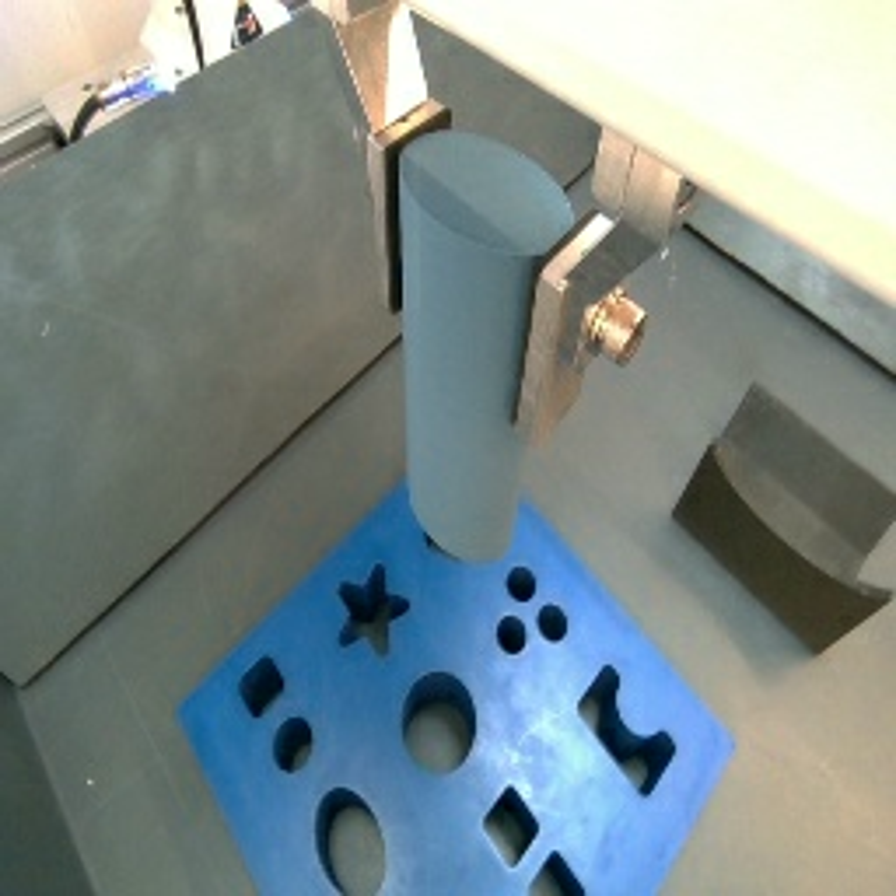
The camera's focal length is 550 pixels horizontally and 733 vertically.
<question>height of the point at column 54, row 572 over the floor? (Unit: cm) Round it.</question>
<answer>3 cm.</answer>
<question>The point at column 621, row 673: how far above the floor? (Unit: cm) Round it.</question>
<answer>5 cm.</answer>
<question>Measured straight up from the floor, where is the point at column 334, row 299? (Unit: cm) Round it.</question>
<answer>5 cm.</answer>
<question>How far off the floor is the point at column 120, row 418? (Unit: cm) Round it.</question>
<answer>7 cm.</answer>
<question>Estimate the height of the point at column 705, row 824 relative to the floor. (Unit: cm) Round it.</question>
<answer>0 cm.</answer>
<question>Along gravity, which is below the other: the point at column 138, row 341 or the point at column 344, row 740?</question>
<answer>The point at column 344, row 740.</answer>
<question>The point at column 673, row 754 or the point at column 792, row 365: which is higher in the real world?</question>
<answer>The point at column 673, row 754.</answer>
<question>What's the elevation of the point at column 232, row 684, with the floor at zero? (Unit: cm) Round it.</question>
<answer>5 cm.</answer>
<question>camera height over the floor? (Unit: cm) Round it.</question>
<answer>38 cm.</answer>
